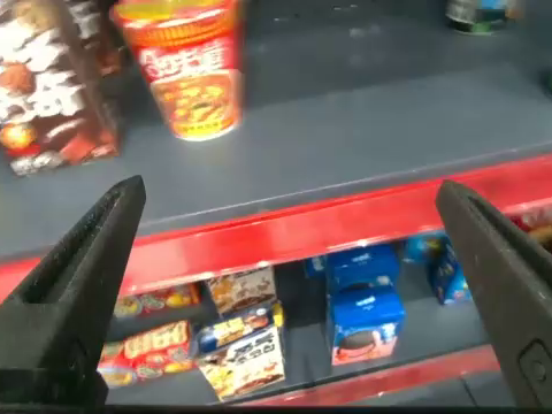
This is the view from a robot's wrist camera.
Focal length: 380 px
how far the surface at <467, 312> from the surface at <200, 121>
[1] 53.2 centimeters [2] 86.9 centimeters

[1]

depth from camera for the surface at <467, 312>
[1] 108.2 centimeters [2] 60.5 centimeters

[2]

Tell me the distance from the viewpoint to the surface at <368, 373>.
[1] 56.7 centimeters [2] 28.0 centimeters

[1]

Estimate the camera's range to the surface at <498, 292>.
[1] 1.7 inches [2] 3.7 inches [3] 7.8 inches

[2]

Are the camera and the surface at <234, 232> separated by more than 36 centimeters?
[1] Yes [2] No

[2]

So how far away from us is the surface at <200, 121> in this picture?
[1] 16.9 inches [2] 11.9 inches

[2]

